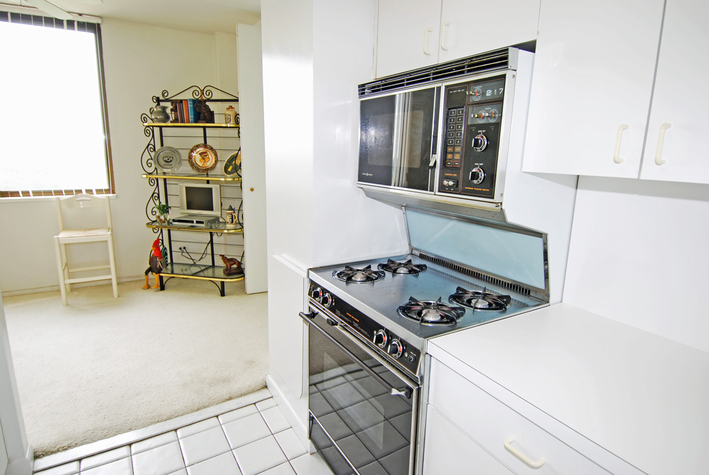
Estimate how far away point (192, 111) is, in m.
4.053
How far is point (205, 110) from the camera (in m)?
3.566
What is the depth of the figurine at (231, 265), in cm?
397.0
